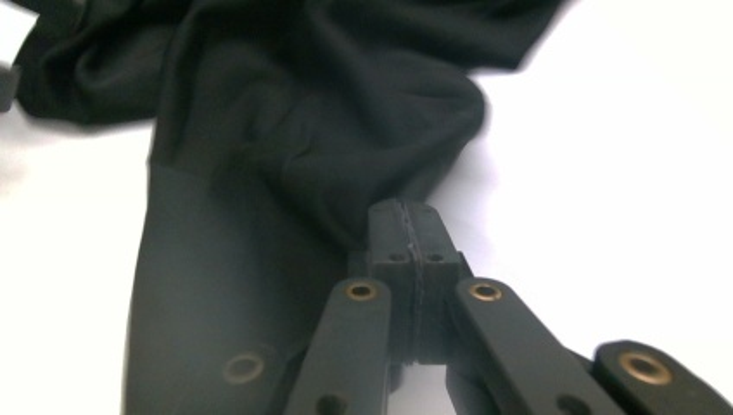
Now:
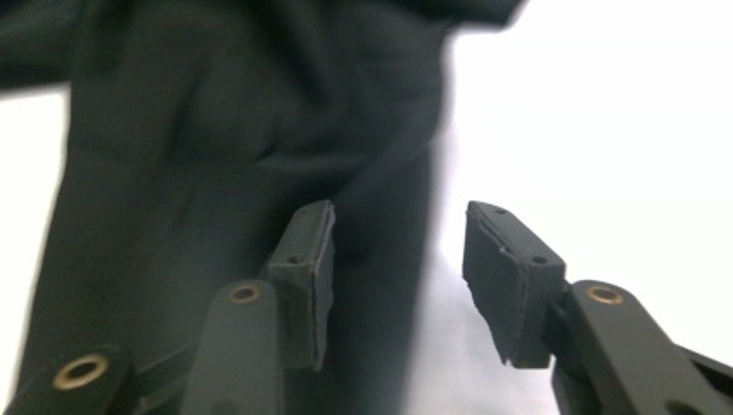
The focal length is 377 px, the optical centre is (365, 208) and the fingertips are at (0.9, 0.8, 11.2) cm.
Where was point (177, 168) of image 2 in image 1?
[238, 180]
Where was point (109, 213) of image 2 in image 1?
[188, 226]
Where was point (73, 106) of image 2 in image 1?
[157, 136]
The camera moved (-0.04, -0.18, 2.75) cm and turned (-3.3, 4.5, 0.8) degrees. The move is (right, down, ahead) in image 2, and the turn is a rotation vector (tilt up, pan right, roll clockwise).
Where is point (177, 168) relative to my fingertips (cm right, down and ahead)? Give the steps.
In image 1: (238, 180)
Lens distortion: small, but there's too little parallax to triangulate reliably
Depth by eye ≈ 14.7 cm
Right of the camera = (x - centre x) · depth / focal length = (177 - 365) · 14.7 / 377 = -7.3 cm
Down from the camera = (y - centre y) · depth / focal length = (168 - 208) · 14.7 / 377 = -1.6 cm
From the fingertips = (right, down, depth) - fingertips = (-7.3, -1.6, 14.7) - (0.9, 0.8, 11.2) = (-8.2, -2.4, 3.5) cm
Would the fingertips close on that exact spot? no
